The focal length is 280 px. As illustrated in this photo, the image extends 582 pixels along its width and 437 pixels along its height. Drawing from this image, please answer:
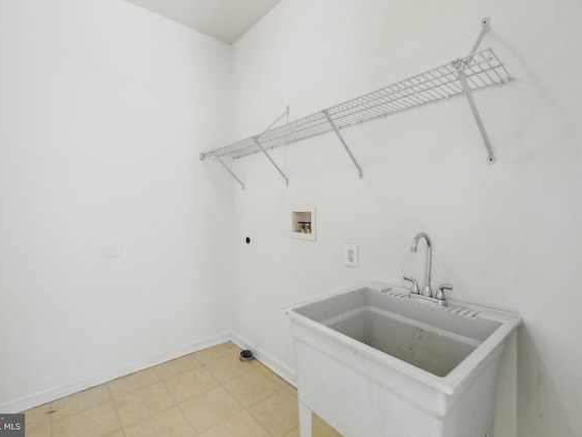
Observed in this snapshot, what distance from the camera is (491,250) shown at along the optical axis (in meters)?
1.16

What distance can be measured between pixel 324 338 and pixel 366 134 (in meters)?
1.11

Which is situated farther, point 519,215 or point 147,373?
point 147,373

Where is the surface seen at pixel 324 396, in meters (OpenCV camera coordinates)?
(0.12, 0.66, 1.05)

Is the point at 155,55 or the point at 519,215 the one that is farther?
the point at 155,55

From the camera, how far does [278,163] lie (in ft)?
7.15

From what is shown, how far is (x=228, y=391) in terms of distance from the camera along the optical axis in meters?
1.95

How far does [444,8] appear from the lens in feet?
4.16

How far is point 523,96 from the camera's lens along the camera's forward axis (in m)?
1.07

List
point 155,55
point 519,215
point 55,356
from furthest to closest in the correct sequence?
point 155,55 > point 55,356 > point 519,215

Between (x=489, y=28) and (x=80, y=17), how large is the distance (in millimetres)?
2475

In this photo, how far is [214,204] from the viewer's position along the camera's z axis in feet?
8.58

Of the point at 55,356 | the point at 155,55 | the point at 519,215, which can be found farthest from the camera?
the point at 155,55

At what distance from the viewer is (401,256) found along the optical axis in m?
1.43

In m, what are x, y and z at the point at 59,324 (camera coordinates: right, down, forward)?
(-1.59, 0.73, 1.87)

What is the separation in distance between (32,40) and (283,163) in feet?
5.92

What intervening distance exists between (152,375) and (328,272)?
1602 mm

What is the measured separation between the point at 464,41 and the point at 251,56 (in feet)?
5.88

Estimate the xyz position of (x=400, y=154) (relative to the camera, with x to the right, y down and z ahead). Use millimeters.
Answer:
(550, -325, 1440)

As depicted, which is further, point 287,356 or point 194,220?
point 194,220

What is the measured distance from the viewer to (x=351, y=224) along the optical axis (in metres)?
1.67

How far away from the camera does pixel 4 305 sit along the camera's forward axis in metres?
1.69

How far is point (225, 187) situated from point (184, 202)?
42 cm
